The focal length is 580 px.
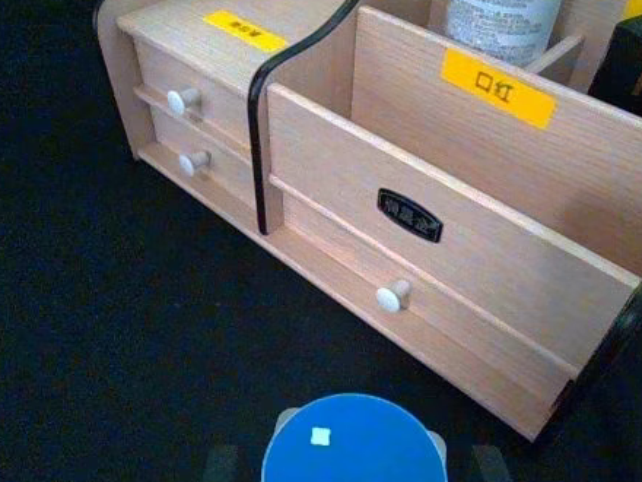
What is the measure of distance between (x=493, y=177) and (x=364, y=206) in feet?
0.205

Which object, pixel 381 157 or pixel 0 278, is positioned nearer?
pixel 381 157

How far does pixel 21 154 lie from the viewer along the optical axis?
1.167ft

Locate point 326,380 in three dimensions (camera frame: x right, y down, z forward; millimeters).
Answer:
(2, 61, 246)

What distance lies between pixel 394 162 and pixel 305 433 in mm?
101

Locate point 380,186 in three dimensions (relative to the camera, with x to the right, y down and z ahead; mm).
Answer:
(23, -21, 223)

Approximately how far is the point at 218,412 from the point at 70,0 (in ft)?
1.394

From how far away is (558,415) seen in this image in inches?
7.95

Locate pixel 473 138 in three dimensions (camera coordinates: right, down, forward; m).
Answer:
(0.066, -0.044, 0.251)

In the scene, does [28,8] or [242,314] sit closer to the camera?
[242,314]

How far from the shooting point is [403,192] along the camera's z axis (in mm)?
216

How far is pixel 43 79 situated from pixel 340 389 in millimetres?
322

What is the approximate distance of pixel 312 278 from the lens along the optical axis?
0.918 feet

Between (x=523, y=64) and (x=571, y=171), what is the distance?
4.9 centimetres

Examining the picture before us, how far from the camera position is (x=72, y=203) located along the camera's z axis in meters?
0.324

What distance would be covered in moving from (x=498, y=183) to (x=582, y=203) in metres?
0.038

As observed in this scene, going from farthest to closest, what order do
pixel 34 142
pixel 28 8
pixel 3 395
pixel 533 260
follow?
1. pixel 28 8
2. pixel 34 142
3. pixel 3 395
4. pixel 533 260

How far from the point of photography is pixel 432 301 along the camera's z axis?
9.66 inches

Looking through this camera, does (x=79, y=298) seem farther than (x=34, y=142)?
No

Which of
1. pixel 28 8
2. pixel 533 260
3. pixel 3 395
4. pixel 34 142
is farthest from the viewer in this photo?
pixel 28 8

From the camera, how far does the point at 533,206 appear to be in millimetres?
247

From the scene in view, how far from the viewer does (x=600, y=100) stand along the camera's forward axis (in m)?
0.230

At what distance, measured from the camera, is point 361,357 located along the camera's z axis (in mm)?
254
